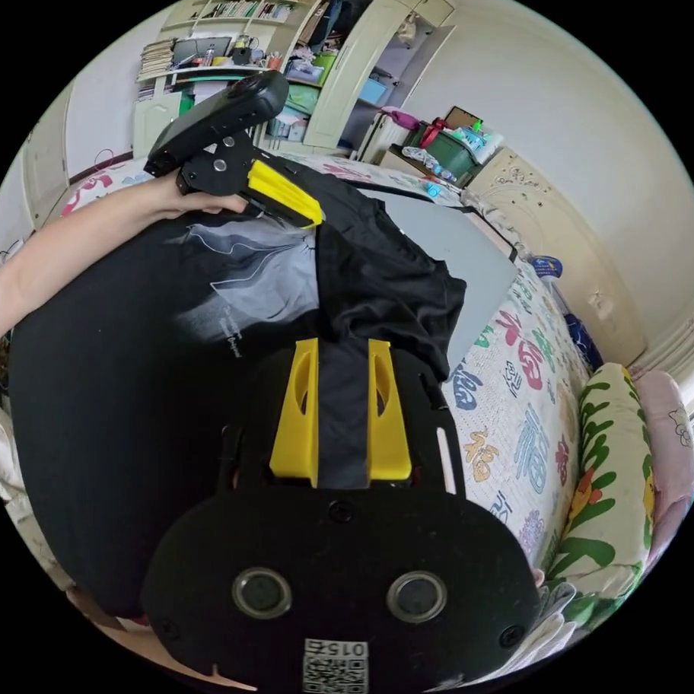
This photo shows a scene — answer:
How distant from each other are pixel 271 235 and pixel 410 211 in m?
0.543

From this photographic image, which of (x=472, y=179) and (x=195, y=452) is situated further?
(x=472, y=179)

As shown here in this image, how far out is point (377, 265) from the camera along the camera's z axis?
340mm

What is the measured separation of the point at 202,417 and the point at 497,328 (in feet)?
1.980

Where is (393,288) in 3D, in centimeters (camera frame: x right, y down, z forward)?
(7.1, -9.0, 32.0)

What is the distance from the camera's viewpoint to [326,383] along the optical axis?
0.227 m

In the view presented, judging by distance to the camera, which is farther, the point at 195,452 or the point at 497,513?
the point at 497,513

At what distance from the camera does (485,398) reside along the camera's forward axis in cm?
32.7

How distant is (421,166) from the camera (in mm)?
1435

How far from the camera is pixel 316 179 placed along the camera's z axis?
1.539ft

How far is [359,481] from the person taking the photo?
191mm

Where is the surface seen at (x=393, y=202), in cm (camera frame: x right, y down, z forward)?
(15.1, -46.8, 59.8)

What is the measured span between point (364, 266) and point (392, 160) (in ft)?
6.833

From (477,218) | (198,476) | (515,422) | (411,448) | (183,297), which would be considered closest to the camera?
(411,448)

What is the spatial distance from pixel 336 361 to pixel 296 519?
0.200 meters

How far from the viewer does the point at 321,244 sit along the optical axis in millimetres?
303

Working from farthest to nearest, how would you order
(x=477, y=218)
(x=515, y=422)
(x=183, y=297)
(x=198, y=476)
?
(x=477, y=218), (x=515, y=422), (x=183, y=297), (x=198, y=476)

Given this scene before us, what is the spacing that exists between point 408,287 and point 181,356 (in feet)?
1.078

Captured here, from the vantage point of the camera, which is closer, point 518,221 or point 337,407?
point 337,407

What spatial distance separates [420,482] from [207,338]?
22.4 centimetres

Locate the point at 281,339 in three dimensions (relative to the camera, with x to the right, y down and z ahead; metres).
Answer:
(-0.071, -0.009, 0.226)

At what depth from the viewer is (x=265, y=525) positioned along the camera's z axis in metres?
0.039

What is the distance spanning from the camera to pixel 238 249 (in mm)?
261
